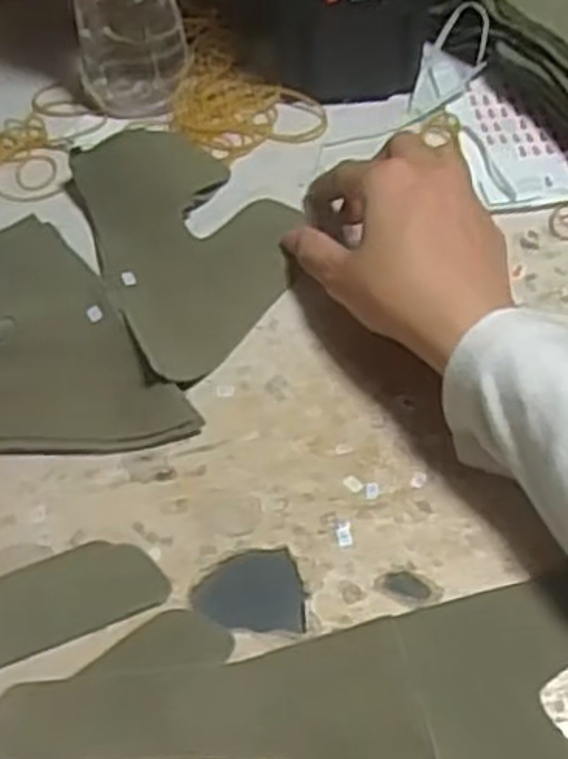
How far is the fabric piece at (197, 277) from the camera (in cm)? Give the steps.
Edges: (108, 137), (223, 361)
Actual size ~ 12.0 cm
Apparent size = sqrt((223 - 108)**2 + (361 - 137)**2) = 252 px
Focal length ~ 960 px
Depth = focal length * actual size / apparent size = 960 * 12.0 / 252 = 45.7 cm
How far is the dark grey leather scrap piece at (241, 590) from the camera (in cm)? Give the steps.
Edges: (190, 593), (306, 593)
Actual size ~ 4.4 cm
Apparent size = 306 - 190 = 116 px
Depth = focal length * actual size / apparent size = 960 * 4.4 / 116 = 36.4 cm
